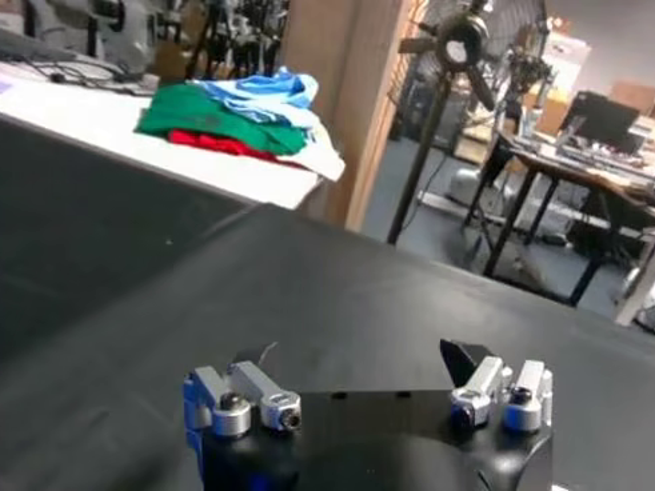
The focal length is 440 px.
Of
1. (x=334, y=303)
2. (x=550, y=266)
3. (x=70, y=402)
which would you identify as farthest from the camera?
(x=550, y=266)

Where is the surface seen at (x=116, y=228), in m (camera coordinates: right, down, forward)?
(-0.208, -0.016, 0.441)

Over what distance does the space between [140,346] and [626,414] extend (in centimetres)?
41.0

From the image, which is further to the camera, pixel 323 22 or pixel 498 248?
pixel 498 248

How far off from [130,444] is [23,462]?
0.156 feet

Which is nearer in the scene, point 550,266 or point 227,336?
point 227,336

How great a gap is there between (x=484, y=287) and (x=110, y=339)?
41.0 cm

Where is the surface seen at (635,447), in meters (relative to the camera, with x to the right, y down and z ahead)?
(0.249, 0.163, 0.340)

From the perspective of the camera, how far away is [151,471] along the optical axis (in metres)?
0.231

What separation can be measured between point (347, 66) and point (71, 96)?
0.796m

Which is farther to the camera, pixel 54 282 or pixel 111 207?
pixel 111 207

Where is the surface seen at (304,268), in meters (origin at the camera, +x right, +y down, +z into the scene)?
(-0.023, 0.025, 0.463)

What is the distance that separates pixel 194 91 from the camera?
816mm

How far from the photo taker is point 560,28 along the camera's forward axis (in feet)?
20.127

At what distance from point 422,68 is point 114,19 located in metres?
5.364

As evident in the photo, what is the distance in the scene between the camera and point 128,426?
0.251 m

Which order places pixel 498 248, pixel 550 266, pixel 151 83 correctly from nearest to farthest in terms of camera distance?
pixel 151 83
pixel 498 248
pixel 550 266

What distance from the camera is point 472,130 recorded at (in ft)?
19.439

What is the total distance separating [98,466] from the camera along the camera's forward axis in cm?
22.7

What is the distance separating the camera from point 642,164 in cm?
339.1

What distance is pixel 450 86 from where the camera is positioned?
1.287 metres

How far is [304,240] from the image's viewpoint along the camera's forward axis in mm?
525

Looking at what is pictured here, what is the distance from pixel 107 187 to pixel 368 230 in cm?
234.2
